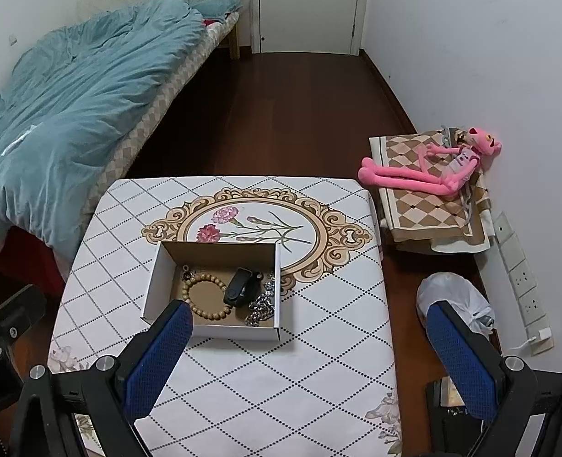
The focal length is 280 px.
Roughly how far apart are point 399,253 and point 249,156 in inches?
31.24

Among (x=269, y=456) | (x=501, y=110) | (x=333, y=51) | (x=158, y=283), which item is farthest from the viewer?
(x=333, y=51)

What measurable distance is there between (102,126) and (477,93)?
1.147 metres

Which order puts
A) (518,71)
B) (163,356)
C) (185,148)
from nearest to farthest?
1. (163,356)
2. (518,71)
3. (185,148)

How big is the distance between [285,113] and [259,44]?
3.657ft

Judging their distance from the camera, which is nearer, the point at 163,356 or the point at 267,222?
the point at 163,356

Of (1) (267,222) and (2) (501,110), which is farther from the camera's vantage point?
(2) (501,110)

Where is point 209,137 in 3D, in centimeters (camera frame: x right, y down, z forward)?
(-38.2, -47.3, 139.6)

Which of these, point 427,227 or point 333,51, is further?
point 333,51

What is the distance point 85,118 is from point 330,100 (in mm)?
1437

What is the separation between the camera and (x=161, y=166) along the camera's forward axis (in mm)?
1271

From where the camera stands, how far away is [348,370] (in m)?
0.346

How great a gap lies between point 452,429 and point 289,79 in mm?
2092

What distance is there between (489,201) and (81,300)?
1104 millimetres

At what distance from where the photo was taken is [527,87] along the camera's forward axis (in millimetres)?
472

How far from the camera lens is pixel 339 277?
0.432 m

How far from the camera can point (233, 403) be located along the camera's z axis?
32.4 cm

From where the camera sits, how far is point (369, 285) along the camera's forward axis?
0.421 meters

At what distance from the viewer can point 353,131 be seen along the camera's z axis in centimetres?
140.6

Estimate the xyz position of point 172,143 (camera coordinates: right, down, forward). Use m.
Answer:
(-0.582, -0.443, 1.377)

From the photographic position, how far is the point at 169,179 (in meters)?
0.570

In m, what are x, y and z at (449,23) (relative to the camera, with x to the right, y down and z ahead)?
(0.667, -0.847, 0.774)

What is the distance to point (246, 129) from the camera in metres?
1.425
